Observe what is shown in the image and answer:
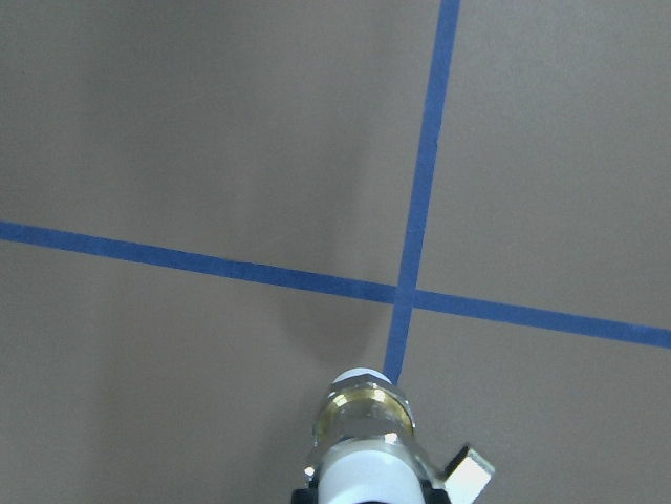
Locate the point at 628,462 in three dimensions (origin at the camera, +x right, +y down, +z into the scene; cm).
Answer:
(15.9, 11.3, 26.2)

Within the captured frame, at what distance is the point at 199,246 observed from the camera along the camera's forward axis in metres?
0.261

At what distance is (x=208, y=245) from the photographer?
10.26 inches

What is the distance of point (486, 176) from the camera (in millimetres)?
255

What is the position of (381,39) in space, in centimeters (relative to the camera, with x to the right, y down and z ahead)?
(2.4, -11.1, 25.2)

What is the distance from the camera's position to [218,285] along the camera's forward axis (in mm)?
262

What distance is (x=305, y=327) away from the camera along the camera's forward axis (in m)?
0.262

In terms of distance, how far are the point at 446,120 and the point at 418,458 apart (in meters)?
0.168

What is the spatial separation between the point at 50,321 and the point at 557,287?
0.273 metres

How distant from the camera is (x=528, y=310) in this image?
258 mm

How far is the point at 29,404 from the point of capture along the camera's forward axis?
268mm

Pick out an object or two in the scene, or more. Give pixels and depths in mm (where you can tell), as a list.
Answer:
- blue tape crossing (404, 295): 260 mm
- white side handle (469, 470)

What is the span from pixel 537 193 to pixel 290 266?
13.5 cm

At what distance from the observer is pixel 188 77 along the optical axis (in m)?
0.255

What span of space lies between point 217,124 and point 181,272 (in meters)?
0.081
